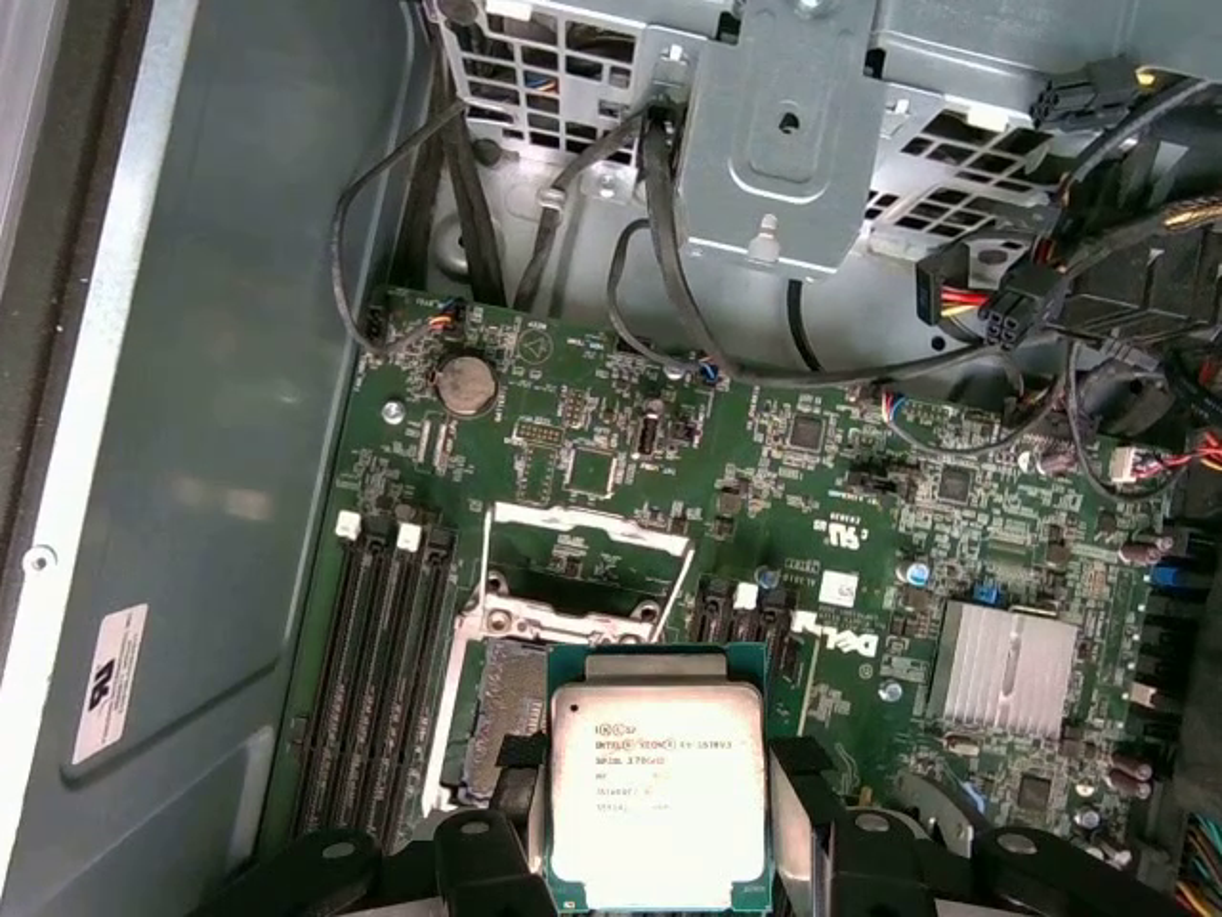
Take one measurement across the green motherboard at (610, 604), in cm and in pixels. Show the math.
Physical span: about 30.1 cm
Endpoints: (311, 573), (1133, 659)
Span in the image = sqrt((1133 - 311)^2 + (659 - 573)^2) = 826 px
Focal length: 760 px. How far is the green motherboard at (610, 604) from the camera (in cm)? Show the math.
Depth = focal length * physical span / span in the image = 760 * 30.1 / 826 = 27.7 cm
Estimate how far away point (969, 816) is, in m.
0.21
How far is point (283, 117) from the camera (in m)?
0.18
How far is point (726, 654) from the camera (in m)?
0.15
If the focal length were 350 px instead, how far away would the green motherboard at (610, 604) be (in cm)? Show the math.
Depth = focal length * physical span / span in the image = 350 * 30.1 / 826 = 12.8 cm
